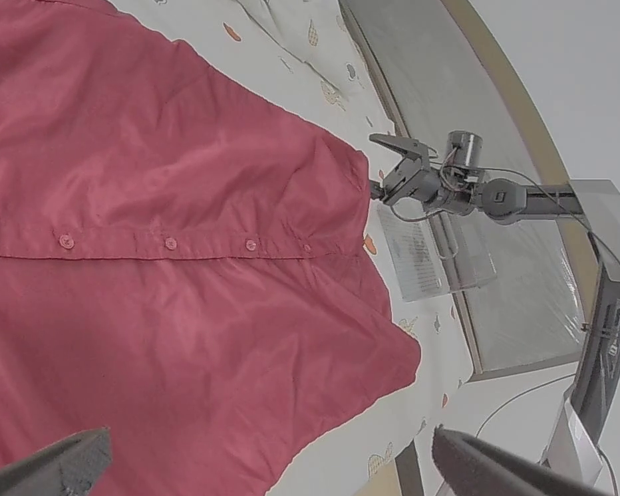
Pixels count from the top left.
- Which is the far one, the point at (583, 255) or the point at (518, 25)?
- The point at (518, 25)
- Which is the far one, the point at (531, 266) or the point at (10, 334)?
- The point at (531, 266)
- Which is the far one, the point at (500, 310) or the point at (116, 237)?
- The point at (500, 310)
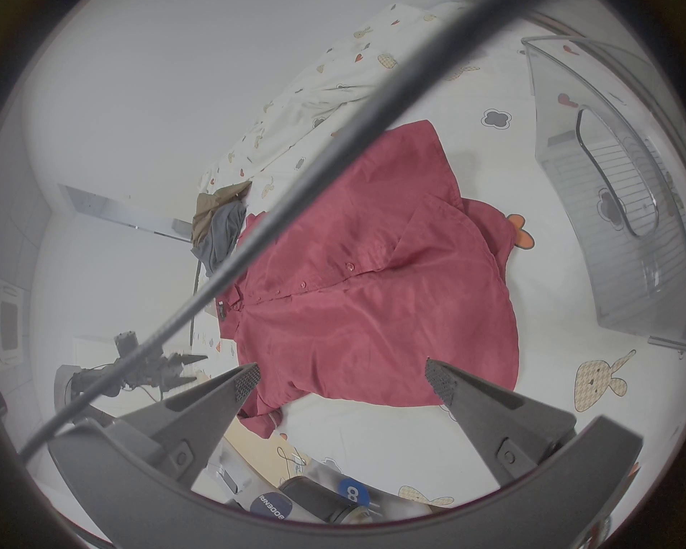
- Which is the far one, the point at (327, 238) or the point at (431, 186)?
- The point at (327, 238)
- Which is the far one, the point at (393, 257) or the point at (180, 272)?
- The point at (180, 272)
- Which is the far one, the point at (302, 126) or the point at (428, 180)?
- The point at (302, 126)
